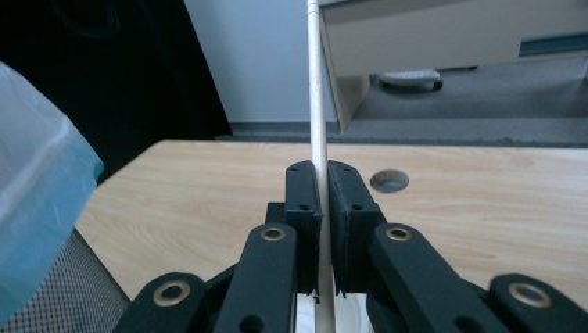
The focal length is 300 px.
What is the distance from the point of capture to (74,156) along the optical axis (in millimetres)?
196

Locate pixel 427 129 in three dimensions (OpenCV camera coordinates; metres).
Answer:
(0.687, -0.186, 1.536)

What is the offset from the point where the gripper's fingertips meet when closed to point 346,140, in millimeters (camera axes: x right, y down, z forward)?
(280, -145, 1541)

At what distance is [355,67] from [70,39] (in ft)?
4.218

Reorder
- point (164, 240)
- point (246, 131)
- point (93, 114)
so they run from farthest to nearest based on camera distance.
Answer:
1. point (246, 131)
2. point (93, 114)
3. point (164, 240)

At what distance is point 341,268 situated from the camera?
8.0cm

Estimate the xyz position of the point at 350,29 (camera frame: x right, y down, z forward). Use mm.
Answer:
(262, -629, 1387)

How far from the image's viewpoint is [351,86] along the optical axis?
180.7cm

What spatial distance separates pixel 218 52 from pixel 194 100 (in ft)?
1.075

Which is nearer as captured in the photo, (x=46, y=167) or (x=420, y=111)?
(x=46, y=167)

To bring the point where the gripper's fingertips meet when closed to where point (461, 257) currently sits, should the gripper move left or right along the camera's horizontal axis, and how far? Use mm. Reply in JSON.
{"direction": "right", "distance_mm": 151}

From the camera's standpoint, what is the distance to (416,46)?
4.279 ft

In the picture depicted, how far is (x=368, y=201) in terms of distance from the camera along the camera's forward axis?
0.080 m

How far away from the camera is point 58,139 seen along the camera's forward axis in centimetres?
18.7

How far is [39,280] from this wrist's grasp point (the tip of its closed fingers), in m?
0.142

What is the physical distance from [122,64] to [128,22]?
20.0cm

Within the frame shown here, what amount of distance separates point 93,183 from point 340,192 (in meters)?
0.195

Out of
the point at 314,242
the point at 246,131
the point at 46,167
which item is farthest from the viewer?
the point at 246,131

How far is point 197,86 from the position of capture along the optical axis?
165.9cm

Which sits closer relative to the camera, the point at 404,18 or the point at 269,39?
the point at 404,18

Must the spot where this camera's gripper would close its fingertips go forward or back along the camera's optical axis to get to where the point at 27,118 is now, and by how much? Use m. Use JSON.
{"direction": "forward", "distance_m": 0.058}

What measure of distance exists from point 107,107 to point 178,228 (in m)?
1.291

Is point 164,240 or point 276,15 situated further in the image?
point 276,15

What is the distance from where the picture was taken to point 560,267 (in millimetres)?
255

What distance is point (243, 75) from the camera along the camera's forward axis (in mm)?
1788

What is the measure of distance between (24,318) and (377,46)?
57.95 inches

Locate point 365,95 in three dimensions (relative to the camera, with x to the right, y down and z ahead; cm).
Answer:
(48.7, -48.0, 203.4)
